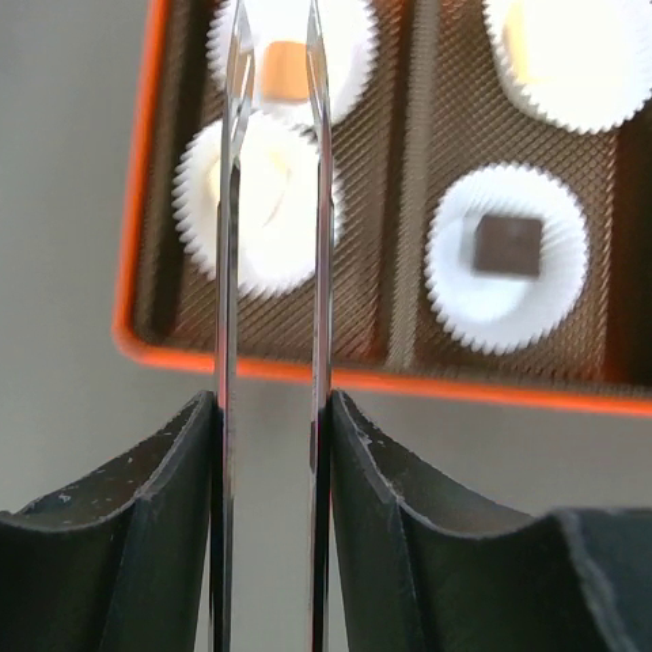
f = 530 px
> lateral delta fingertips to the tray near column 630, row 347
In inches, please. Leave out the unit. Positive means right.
5.8
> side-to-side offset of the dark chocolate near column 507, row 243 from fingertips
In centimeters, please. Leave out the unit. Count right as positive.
9.9
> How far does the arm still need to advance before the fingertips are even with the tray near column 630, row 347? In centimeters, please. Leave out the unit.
5.4
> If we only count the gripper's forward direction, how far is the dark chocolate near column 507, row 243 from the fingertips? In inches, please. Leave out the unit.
3.7
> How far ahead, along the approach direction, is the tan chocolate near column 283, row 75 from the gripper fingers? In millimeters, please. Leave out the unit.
158
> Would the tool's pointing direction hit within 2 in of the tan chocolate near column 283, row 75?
Yep
